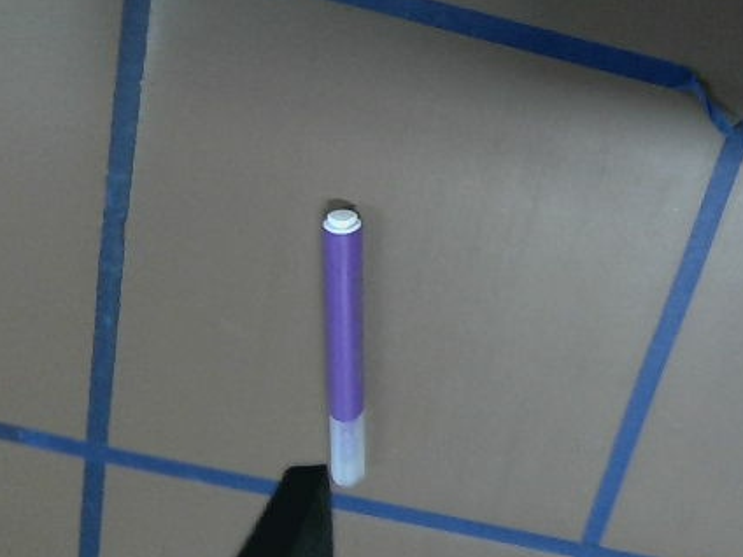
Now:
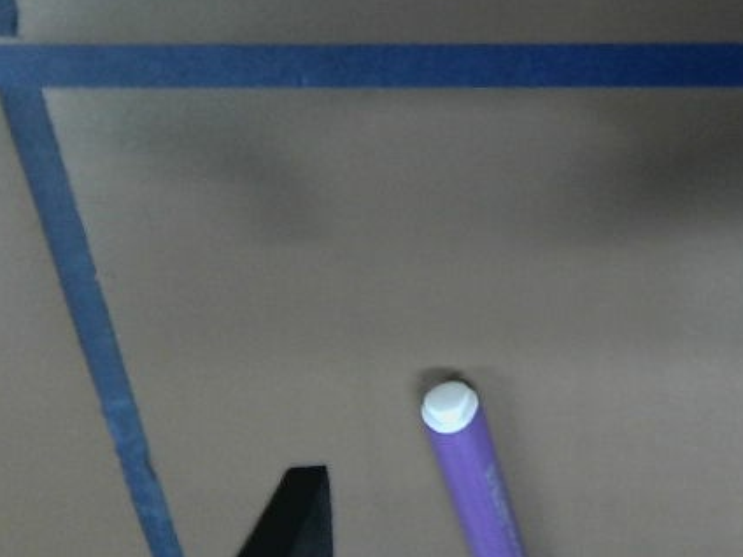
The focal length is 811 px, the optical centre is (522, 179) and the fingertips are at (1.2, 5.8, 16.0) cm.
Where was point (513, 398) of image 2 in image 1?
[382, 233]
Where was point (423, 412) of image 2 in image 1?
[324, 221]
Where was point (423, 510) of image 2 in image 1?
[301, 305]
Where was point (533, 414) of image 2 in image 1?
[393, 246]
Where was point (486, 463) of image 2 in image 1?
[355, 268]
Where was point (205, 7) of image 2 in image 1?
out of view
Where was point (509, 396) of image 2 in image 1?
[380, 231]
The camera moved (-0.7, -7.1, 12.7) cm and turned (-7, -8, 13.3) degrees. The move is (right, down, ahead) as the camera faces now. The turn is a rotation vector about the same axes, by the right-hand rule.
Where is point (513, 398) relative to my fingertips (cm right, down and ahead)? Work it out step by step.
Same point in image 1: (382, 233)
Lens distortion: small
Corrected for the turn = (382, 233) rotated by (7, 8, -13.3) degrees = (500, 152)
Disparity in y = 152 - 398 = -246 px
Pixels from centre = 152 - 179 = -27 px
Depth = (focal length * move down - pixels from centre * move ahead) / disparity = (811 * (-7.1) - (-27) * 12.7) / (-246) = (-5758.1 - (-342.9)) / (-246) = -5415.2 / (-246) = 22.0 cm
Right of the camera = (x - centre x) * depth / focal length = (513 - 522) * 22.0 / 811 = -0.2 cm
Down from the camera = (y - centre y) * depth / focal length = (398 - 179) * 22.0 / 811 = 5.9 cm
Offset = (right, down, depth) - fingertips = (-0.2, 5.9, 22.0) - (1.2, 5.8, 16.0) = (-1.4, 0.1, 6.0) cm
Between the fingers? no
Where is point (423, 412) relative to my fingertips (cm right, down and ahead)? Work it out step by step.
Same point in image 1: (324, 221)
Lens distortion: small
Corrected for the turn = (324, 221) rotated by (7, 8, -13.3) degrees = (443, 153)
Disparity in y = 153 - 412 = -259 px
Pixels from centre = 153 - 179 = -26 px
Depth = (focal length * move down - pixels from centre * move ahead) / disparity = (811 * (-7.1) - (-26) * 12.7) / (-259) = (-5758.1 - (-330.2)) / (-259) = -5427.9 / (-259) = 21.0 cm
Right of the camera = (x - centre x) * depth / focal length = (423 - 522) * 21.0 / 811 = -2.6 cm
Down from the camera = (y - centre y) * depth / focal length = (412 - 179) * 21.0 / 811 = 6.0 cm
Offset = (right, down, depth) - fingertips = (-2.6, 6.0, 21.0) - (1.2, 5.8, 16.0) = (-3.8, 0.2, 5.0) cm
Between the fingers? no
